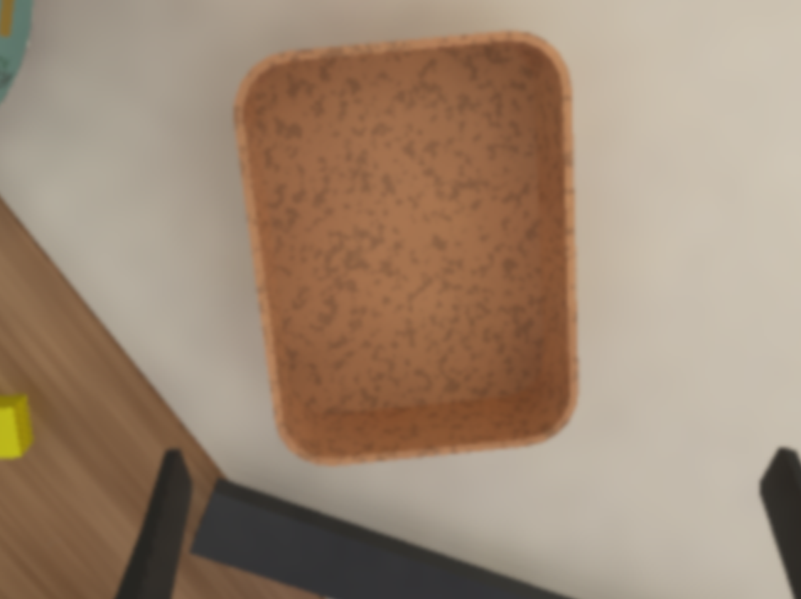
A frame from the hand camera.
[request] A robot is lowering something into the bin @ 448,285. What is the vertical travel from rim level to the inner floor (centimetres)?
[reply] 2.2 centimeters
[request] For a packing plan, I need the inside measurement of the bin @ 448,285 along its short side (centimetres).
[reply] 5.6 centimeters
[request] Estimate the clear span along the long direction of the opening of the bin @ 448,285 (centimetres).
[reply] 7.5 centimeters
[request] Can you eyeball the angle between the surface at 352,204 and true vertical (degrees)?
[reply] 90°
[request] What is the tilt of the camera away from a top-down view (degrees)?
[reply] 16°
